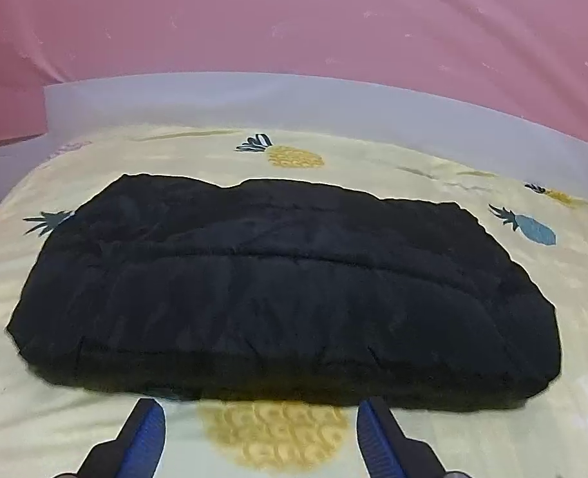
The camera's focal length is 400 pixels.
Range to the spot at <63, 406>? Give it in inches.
About 10.0 inches
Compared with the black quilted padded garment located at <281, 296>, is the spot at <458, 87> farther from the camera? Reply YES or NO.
YES
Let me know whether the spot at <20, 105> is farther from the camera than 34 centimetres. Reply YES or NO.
YES
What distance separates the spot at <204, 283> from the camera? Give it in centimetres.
About 27.8 centimetres
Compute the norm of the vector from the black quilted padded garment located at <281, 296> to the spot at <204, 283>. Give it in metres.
About 0.056 metres
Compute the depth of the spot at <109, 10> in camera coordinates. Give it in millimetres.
About 718 millimetres
